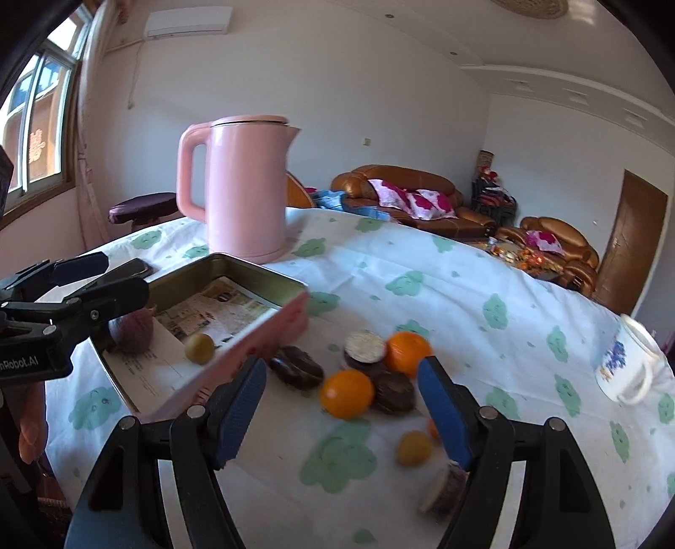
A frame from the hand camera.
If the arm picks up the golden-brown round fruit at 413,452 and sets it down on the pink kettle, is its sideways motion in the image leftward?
yes
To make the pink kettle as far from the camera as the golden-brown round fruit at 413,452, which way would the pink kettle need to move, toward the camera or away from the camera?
toward the camera
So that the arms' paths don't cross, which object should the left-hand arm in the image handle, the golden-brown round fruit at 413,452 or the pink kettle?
the pink kettle
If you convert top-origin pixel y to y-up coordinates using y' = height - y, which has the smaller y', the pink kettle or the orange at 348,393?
the orange
